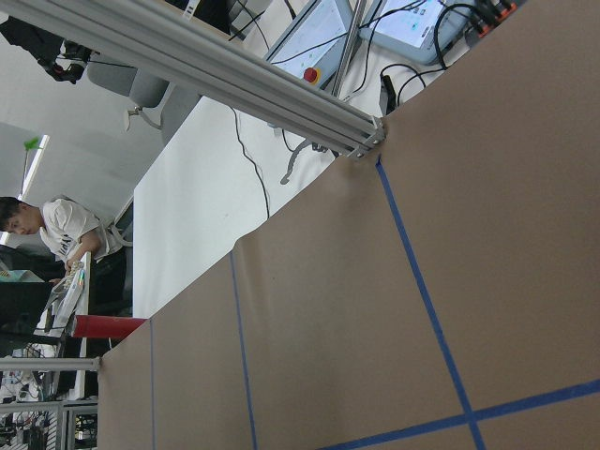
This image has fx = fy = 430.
Question: What distance separates the surface at 344,197 from the camera?
A: 0.665 meters
B: 1.005 meters
Answer: A: 0.665 meters

Question: What distance separates the surface at 362,72 from the camera?
A: 0.415 meters
B: 0.839 meters
Answer: B: 0.839 meters

Question: What distance separates the surface at 337,301 from the camera?
A: 2.311 meters
B: 0.636 meters
C: 1.212 meters
D: 4.406 meters
Answer: B: 0.636 meters

Question: What distance separates the surface at 278,61 from the camera?
A: 0.636 meters
B: 1.028 meters
Answer: B: 1.028 meters

Question: What distance separates the surface at 291,34 from the camera?
A: 1.009 meters
B: 0.578 meters
C: 0.331 meters
D: 1.763 meters
Answer: A: 1.009 meters

Question: What distance separates the surface at 479,47 from the camera?
A: 0.534 meters
B: 0.237 meters
C: 0.356 meters
D: 0.801 meters
Answer: A: 0.534 meters

